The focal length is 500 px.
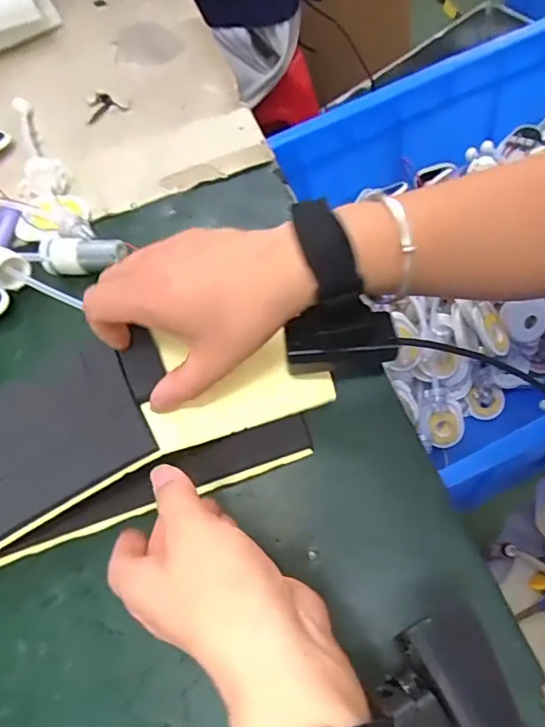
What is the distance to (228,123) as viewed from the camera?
1.709ft

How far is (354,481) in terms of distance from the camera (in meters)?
0.313

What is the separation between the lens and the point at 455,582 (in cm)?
26.4

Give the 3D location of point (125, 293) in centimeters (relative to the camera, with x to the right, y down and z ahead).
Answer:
(-6.9, -3.1, 27.1)

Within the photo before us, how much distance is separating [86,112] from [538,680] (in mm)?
604

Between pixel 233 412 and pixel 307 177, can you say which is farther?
pixel 307 177

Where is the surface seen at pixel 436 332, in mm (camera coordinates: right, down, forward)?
(162, -28, 470)

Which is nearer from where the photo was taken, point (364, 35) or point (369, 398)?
point (369, 398)

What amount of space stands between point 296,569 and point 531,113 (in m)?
0.640

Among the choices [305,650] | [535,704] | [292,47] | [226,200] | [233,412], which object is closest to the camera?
[305,650]

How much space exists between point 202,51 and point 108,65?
9.9cm

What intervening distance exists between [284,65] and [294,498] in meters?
0.888

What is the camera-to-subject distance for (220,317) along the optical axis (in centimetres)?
27.1

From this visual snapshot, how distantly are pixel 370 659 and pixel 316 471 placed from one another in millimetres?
117

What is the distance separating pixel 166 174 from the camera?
49.6cm

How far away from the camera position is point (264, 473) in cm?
32.2

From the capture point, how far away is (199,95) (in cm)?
53.8

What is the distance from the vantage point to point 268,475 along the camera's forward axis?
32.1cm

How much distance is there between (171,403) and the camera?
301 millimetres

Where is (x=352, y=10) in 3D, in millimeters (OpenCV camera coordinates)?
(200, -786, 1232)

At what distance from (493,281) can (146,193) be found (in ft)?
1.049

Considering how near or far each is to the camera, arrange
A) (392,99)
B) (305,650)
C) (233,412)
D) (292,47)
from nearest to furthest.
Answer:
(305,650)
(233,412)
(392,99)
(292,47)
